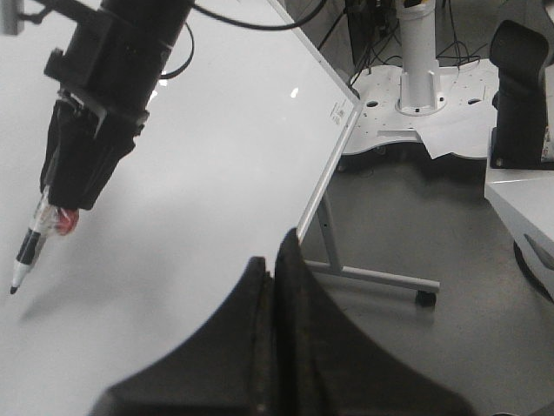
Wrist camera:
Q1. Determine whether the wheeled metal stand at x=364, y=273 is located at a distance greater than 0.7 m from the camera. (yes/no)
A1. yes

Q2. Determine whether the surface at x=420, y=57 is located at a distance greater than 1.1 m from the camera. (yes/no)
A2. yes

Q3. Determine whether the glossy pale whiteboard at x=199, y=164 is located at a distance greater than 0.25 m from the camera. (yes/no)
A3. yes

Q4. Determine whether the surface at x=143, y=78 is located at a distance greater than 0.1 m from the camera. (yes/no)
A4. yes

